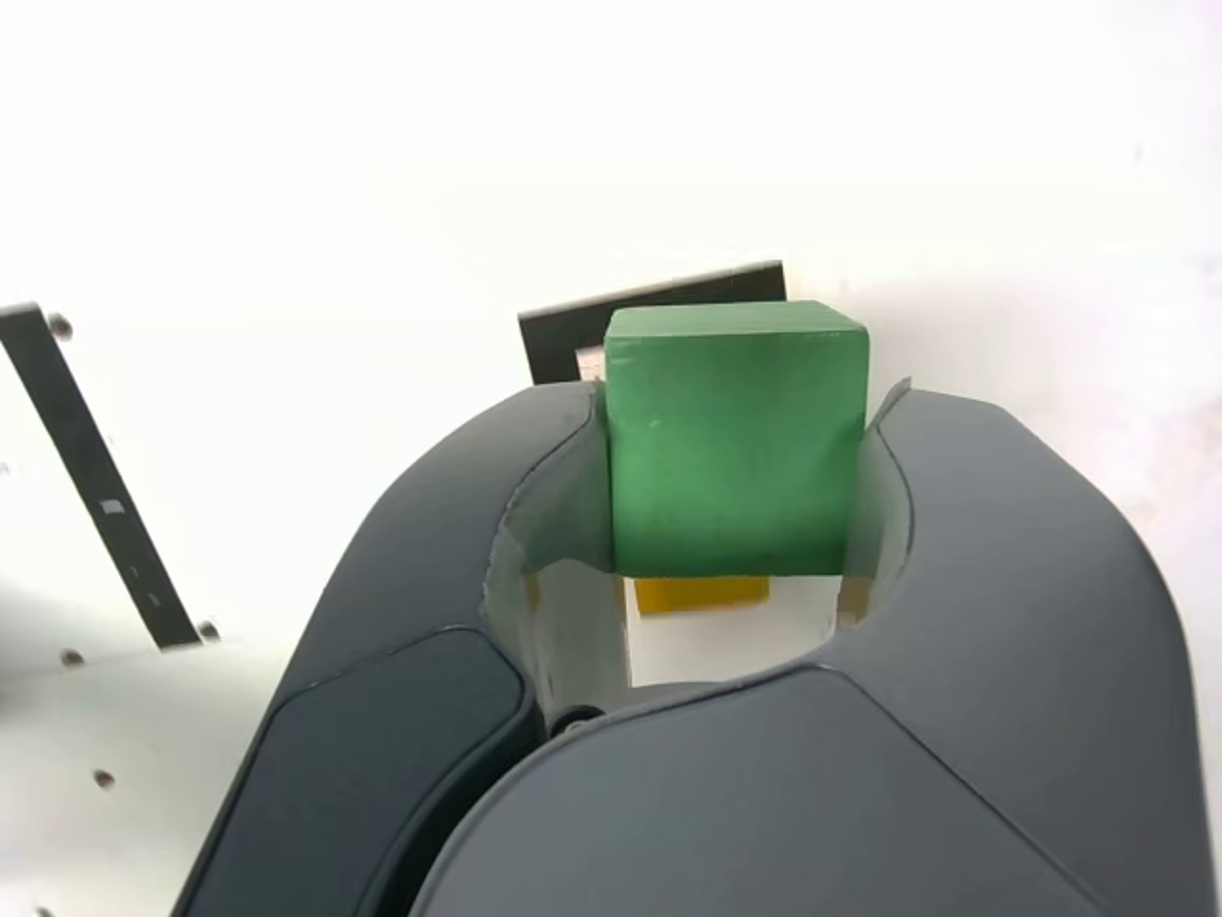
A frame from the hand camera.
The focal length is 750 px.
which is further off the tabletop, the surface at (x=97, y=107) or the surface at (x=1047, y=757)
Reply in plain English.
It's the surface at (x=1047, y=757).
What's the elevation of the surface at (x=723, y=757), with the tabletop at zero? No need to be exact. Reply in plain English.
It's 0.23 metres up.
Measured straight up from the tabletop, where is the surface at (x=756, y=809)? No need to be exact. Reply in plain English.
It's 0.23 metres up.
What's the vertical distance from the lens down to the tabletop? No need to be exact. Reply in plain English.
It's 0.28 metres up.
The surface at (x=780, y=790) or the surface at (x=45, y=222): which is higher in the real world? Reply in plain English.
The surface at (x=780, y=790) is higher.
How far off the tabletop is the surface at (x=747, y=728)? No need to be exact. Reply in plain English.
It's 0.23 metres up.
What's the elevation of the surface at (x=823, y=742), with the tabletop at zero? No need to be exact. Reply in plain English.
Its height is 0.23 metres.
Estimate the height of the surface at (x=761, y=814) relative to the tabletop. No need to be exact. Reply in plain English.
Its height is 0.23 metres.
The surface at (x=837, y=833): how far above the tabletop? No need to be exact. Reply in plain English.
It's 0.24 metres up.
